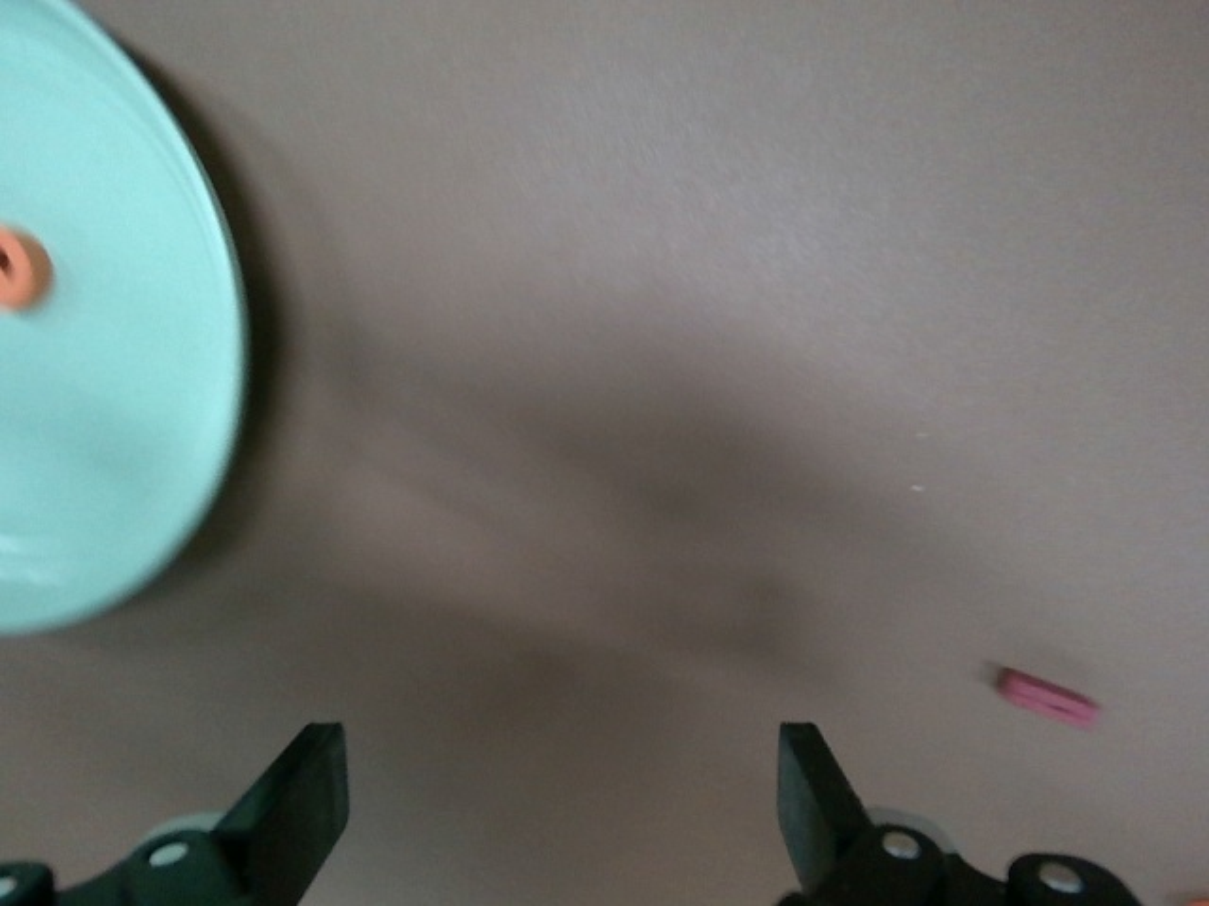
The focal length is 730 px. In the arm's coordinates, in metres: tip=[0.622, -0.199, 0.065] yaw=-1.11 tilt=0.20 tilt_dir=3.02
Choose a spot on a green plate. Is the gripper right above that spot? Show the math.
Green plate: pixel (123, 367)
Going straight down, the gripper lands at: (602, 600)
Offset right in the picture ≈ -0.148 m
Offset up in the picture ≈ 0.076 m
Picture right, in the arm's axes = (cos(yaw), sin(yaw)) = (cos(-1.11), sin(-1.11)) = (0.445, -0.896)
Picture up, in the arm's axes = (-sin(yaw), cos(yaw)) = (0.896, 0.445)
Move = offset right × picture right + offset up × picture up = -0.148 × (0.445, -0.896) + 0.076 × (0.896, 0.445) = (0.002, 0.166) m
New position = tip + move = (0.622, -0.199) + (0.002, 0.166) = (0.624, -0.033) m
Length of the move = √(0.002² + 0.166²) = 0.166 m
Lined up (within 0.02 m)? 0.166 ≥ 0.02, so no
